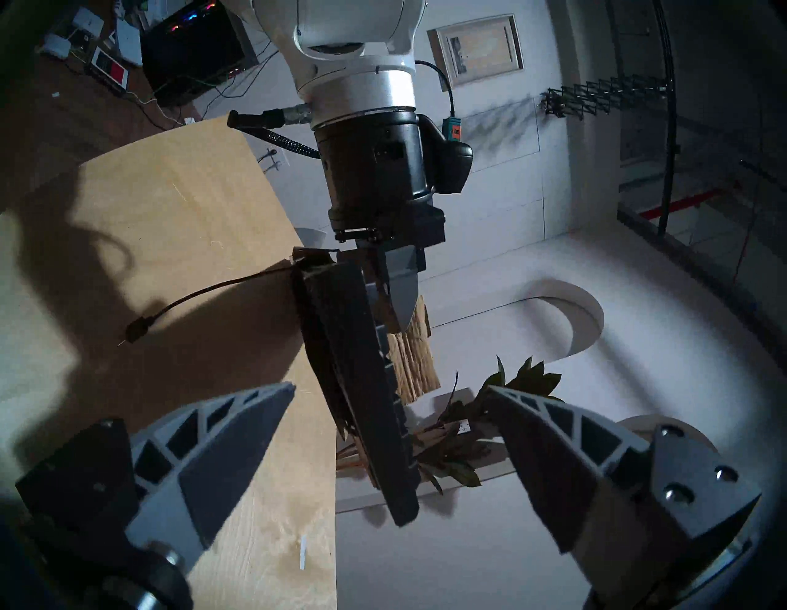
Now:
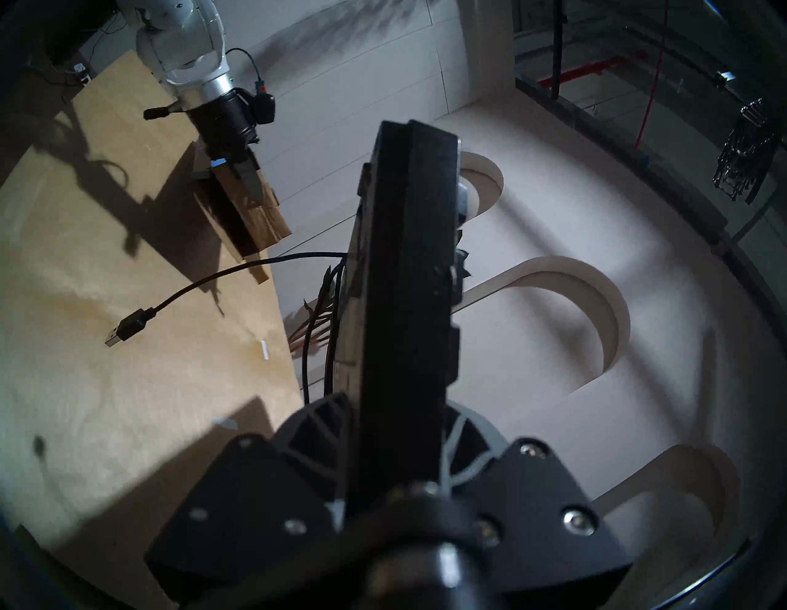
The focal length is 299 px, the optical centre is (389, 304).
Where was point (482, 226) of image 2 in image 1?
[579, 367]
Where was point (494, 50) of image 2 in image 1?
[598, 180]
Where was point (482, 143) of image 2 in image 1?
[579, 274]
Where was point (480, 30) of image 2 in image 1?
[586, 158]
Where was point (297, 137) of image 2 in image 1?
hidden
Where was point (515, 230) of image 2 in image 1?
[616, 378]
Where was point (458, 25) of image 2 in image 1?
[565, 152]
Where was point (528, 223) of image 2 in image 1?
[632, 371]
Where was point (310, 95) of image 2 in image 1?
hidden
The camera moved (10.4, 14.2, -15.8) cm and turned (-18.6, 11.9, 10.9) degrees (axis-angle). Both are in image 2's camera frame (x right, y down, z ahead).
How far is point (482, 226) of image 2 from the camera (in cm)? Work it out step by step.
In image 1: (579, 367)
Lens distortion: too large to triangulate
Depth ≈ 204.4 cm
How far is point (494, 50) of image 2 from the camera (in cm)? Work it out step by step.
In image 1: (598, 180)
Lens distortion: too large to triangulate
Depth ≈ 222.6 cm
